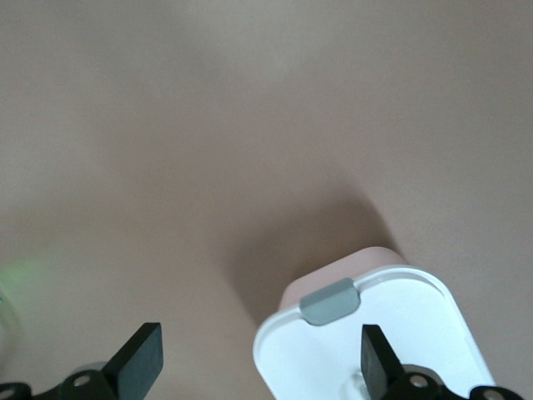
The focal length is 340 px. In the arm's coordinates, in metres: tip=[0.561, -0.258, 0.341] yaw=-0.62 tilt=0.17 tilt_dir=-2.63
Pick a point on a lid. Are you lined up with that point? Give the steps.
Lid: at (306, 361)
Spot straight below the gripper: (292, 198)
Gap right in the picture ~ 0.021 m
Gap up in the picture ~ -0.160 m
Picture right, in the arm's axes = (cos(yaw), sin(yaw)) = (cos(-0.62), sin(-0.62)) = (0.814, -0.581)
Picture up, in the arm's axes = (-sin(yaw), cos(yaw)) = (0.581, 0.814)
Move = gap right * picture right + gap up * picture up = 0.021 * (0.814, -0.581) + (-0.160) * (0.581, 0.814) = (-0.076, -0.142) m
Target = tip + move = (0.561, -0.258) + (-0.076, -0.142) = (0.485, -0.400) m
Length of the move = sqrt((-0.076)**2 + (-0.142)**2) = 0.161 m
Lined up (within 0.02 m)? 0.161 >= 0.02, so no
